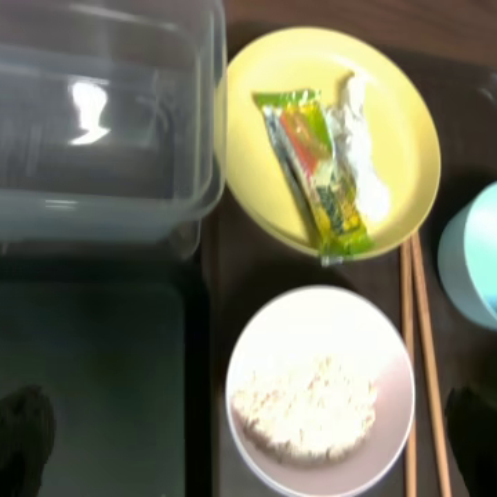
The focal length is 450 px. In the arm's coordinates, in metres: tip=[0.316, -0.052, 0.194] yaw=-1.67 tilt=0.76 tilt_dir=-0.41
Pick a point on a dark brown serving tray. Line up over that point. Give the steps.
Dark brown serving tray: pixel (254, 268)
Going straight down, the gripper lands at: (153, 380)
Gap right in the image ~ 0.065 m
Gap up in the image ~ 0.077 m
Image right, in the arm's axes = (cos(yaw), sin(yaw)) = (cos(-1.67), sin(-1.67)) = (-0.099, -0.995)
Image up, in the arm's axes = (-sin(yaw), cos(yaw)) = (0.995, -0.099)
Move = gap right * image right + gap up * image up = 0.065 * (-0.099, -0.995) + 0.077 * (0.995, -0.099) = (0.070, -0.072) m
Goal = tip + move = (0.316, -0.052) + (0.070, -0.072) = (0.386, -0.124) m
Distance to move = sqrt(0.070**2 + (-0.072)**2) = 0.100 m
Lined up before moving (within 0.02 m)? 0.100 >= 0.02, so no
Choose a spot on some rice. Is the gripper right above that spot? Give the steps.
Rice: pixel (304, 402)
Going straight down, the gripper lands at: (153, 380)
Gap right in the image ~ 0.096 m
Gap up in the image ~ -0.013 m
Image right, in the arm's axes = (cos(yaw), sin(yaw)) = (cos(-1.67), sin(-1.67)) = (-0.099, -0.995)
Image up, in the arm's axes = (-sin(yaw), cos(yaw)) = (0.995, -0.099)
Move = gap right * image right + gap up * image up = 0.096 * (-0.099, -0.995) + (-0.013) * (0.995, -0.099) = (-0.022, -0.094) m
Goal = tip + move = (0.316, -0.052) + (-0.022, -0.094) = (0.294, -0.146) m
Distance to move = sqrt((-0.022)**2 + (-0.094)**2) = 0.097 m
Lined up (within 0.02 m)? 0.097 >= 0.02, so no
